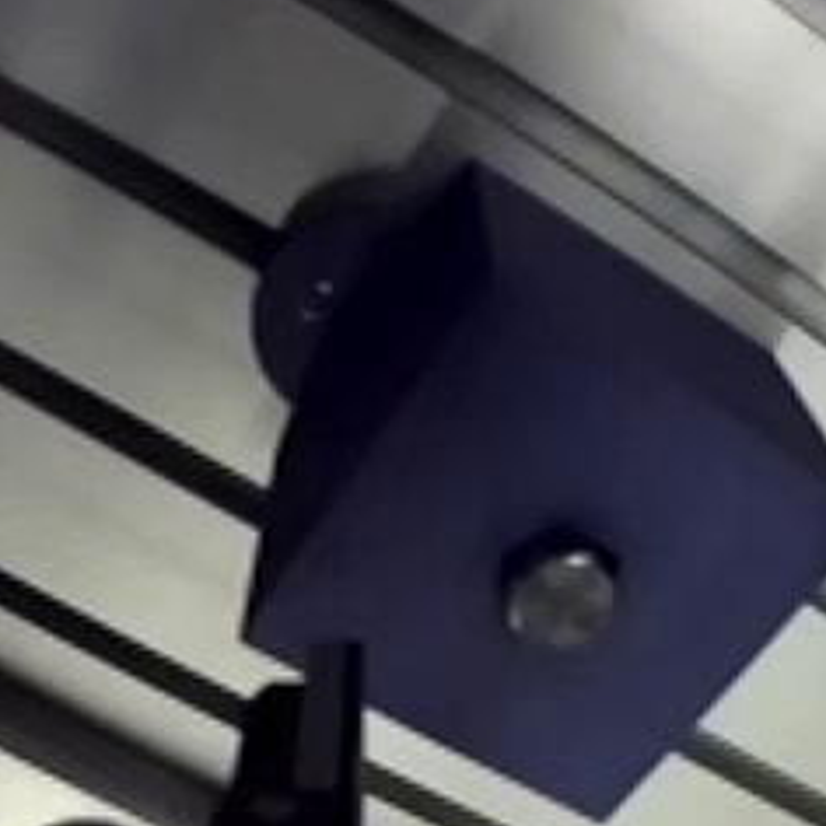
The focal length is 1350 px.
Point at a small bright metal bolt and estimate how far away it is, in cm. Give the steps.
Position in the image: (561, 575)
Edges: (505, 595), (614, 595)
Size in pixels = 614 - 505 = 109 px
Real size: about 1.7 cm
Depth = focal length * real size / size in pixels = 1350 * 1.7 / 109 = 21.1 cm
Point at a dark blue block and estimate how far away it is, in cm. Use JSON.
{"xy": [537, 400], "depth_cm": 19.7}
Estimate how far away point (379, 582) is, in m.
0.212
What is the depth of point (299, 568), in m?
0.212
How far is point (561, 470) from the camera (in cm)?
20.3
